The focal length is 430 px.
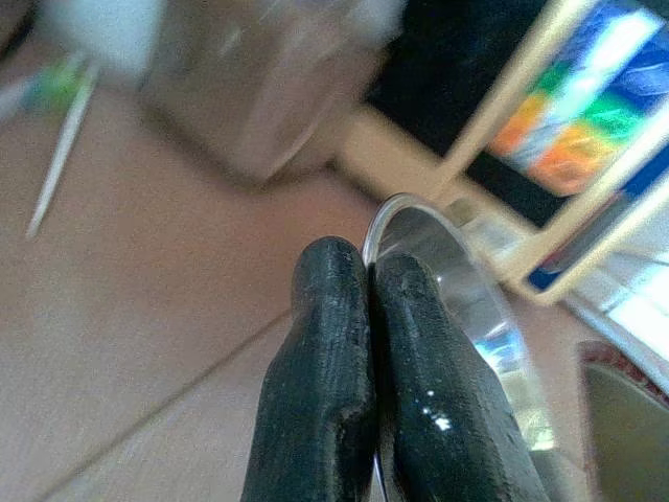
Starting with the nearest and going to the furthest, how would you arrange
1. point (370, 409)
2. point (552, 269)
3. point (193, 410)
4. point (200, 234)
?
1. point (370, 409)
2. point (193, 410)
3. point (200, 234)
4. point (552, 269)

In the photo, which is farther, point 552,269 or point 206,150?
point 552,269

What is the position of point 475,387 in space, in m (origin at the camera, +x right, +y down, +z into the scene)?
(0.019, 0.019, 0.058)

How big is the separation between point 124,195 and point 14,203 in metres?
0.049

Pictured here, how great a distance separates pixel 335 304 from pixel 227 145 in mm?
205

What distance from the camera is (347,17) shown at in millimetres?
227

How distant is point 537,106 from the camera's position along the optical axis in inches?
10.71

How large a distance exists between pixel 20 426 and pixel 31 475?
0.051 feet

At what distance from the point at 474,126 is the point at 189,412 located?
25.0 cm

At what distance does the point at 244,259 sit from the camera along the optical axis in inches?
8.98

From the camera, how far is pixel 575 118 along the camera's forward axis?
26.7cm

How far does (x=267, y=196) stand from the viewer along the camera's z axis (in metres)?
0.284

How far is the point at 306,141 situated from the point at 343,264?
0.650 feet

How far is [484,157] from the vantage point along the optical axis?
0.295m

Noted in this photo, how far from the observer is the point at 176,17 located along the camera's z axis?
0.780ft

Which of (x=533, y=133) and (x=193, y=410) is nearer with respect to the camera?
(x=193, y=410)

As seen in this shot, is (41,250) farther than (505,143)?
No

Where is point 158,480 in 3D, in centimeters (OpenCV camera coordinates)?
(-5.8, 7.4, 13.2)

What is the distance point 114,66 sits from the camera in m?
0.284

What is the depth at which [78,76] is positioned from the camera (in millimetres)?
268

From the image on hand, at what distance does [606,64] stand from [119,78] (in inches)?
12.51

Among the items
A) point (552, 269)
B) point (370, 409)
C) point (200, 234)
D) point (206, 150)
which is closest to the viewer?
point (370, 409)

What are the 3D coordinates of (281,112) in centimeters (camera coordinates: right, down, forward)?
(-3.3, -7.8, 23.7)
